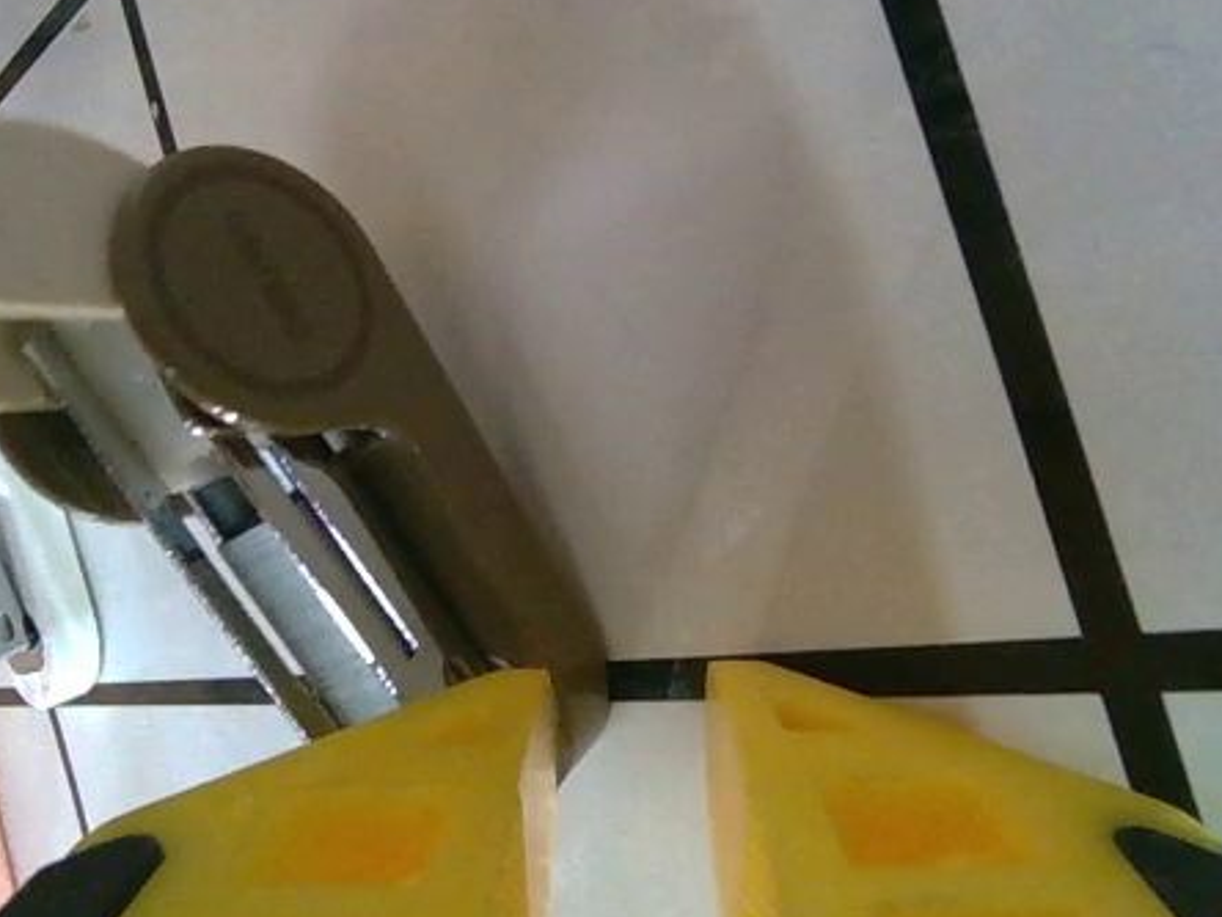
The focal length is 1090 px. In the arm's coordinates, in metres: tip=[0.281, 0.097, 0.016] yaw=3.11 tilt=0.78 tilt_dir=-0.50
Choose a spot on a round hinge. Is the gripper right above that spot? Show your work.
Round hinge: at (262, 287)
Spot straight below the gripper: (674, 694)
Offset right in the picture ~ -0.022 m
Offset up in the picture ~ 0.038 m
Picture right, in the arm's axes = (cos(yaw), sin(yaw)) = (cos(3.11), sin(3.11)) = (-1.000, 0.032)
Picture up, in the arm's axes = (-sin(yaw), cos(yaw)) = (-0.032, -1.000)
Move = offset right * picture right + offset up * picture up = -0.022 * (-1.000, 0.032) + 0.038 * (-0.032, -1.000) = (0.021, -0.039) m
New position = tip + move = (0.281, 0.097) + (0.021, -0.039) = (0.302, 0.058) m
Distance to move = sqrt(0.021**2 + (-0.039)**2) = 0.044 m
Lined up (within 0.02 m)? 0.044 >= 0.02, so no
